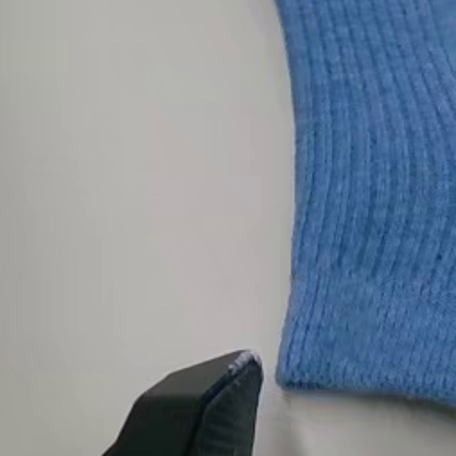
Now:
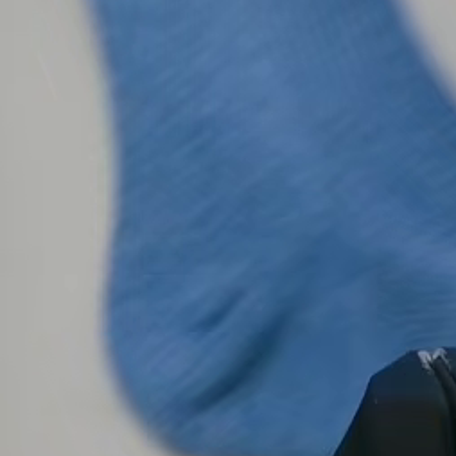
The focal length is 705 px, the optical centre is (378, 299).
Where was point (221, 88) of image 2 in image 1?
[329, 56]
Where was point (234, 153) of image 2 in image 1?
[348, 133]
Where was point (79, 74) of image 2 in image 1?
[170, 33]
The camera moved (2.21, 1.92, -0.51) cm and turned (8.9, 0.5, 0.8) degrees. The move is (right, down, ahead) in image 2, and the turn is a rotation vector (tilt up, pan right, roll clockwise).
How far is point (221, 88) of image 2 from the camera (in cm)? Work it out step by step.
In image 1: (329, 56)
Lens distortion: small
Corrected for the turn = (329, 56) rotated by (-8.9, -0.5, -0.8) degrees = (322, 174)
Disparity in x = 322 - 221 = 101 px
Pixels from centre = 322 - 378 = -56 px
Depth = (focal length · move right - pixels from centre · move ahead) / disparity = (705 · 2.21 - (-56) · (-0.51)) / 101 = (1558.05 - 28.56) / 101 = 1529.49 / 101 = 15.1 cm
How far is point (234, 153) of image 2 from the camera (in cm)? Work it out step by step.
In image 1: (348, 133)
Lens distortion: small
Corrected for the turn = (348, 133) rotated by (-8.9, -0.5, -0.8) degrees = (341, 246)
Disparity in x = 341 - 234 = 107 px
Pixels from centre = 341 - 378 = -37 px
Depth = (focal length · move right - pixels from centre · move ahead) / disparity = (705 · 2.21 - (-37) · (-0.51)) / 107 = (1558.05 - 18.87) / 107 = 1539.18 / 107 = 14.4 cm
